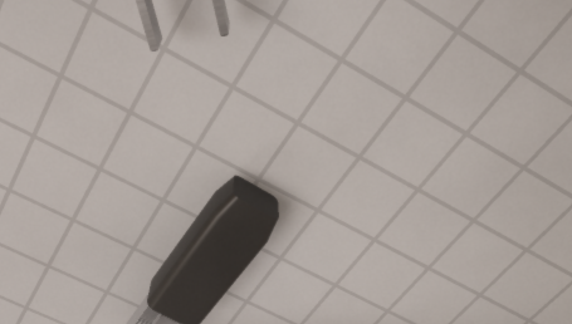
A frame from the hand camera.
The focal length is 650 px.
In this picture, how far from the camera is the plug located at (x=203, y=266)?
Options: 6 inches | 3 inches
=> 6 inches
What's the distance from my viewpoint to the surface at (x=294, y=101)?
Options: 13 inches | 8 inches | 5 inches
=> 5 inches
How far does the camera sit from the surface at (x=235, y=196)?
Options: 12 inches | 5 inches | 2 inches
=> 5 inches
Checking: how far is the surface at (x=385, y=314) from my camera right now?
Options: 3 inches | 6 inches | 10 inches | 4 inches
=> 6 inches
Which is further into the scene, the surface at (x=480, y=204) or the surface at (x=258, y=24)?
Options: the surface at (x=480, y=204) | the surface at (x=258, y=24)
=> the surface at (x=480, y=204)
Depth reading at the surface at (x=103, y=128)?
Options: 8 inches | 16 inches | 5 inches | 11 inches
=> 5 inches
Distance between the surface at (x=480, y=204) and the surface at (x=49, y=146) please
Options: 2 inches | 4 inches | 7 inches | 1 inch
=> 4 inches
